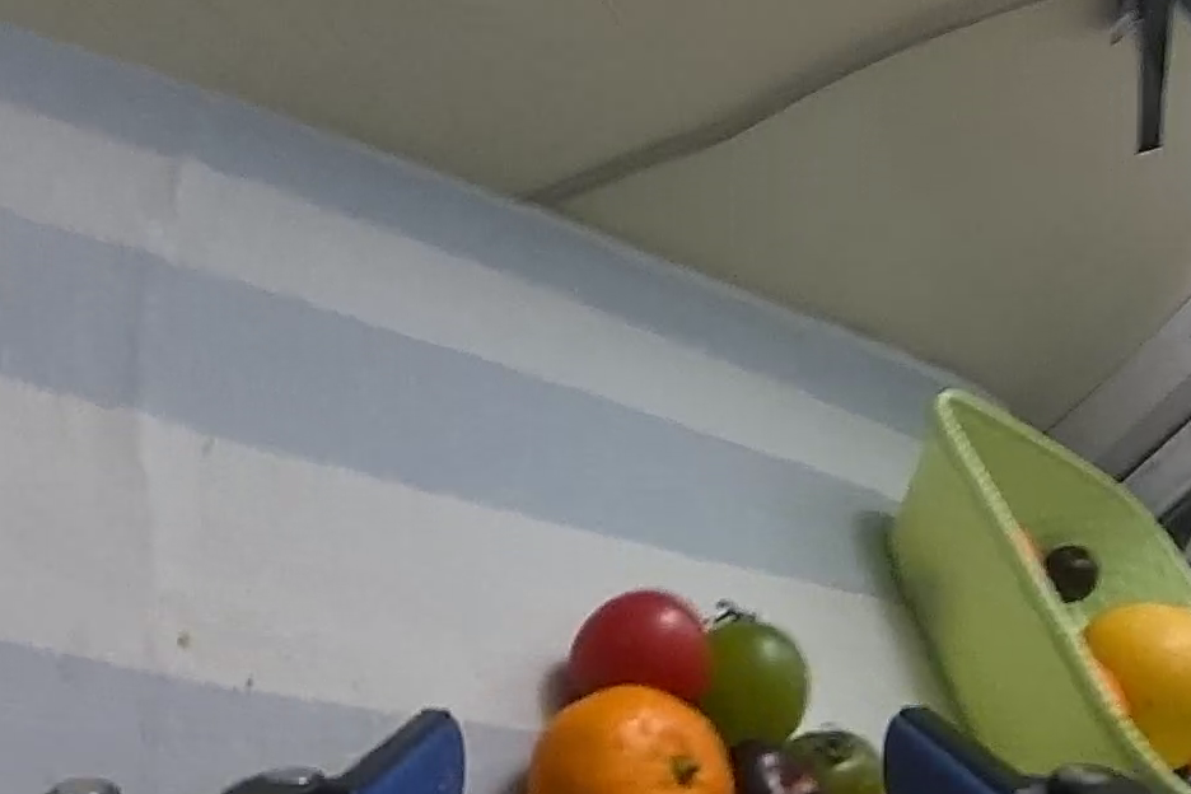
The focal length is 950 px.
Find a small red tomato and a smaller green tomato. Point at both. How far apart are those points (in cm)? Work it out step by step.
Small red tomato: pixel (648, 640), depth ≈ 18.4 cm
Smaller green tomato: pixel (845, 766), depth ≈ 19.7 cm
Offset in the image plane ≈ 5.1 cm
Depth offset = 19.7 - 18.4 = 1.3 cm
Straight-line distance = √(offset in the image plane² + depth offset²) = √(5.1² + 1.3²) = 5.3 cm
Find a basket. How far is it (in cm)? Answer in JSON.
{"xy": [1008, 640], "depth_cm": 26.6}
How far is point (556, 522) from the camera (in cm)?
23.7
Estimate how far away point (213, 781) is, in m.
0.13
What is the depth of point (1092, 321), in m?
0.57
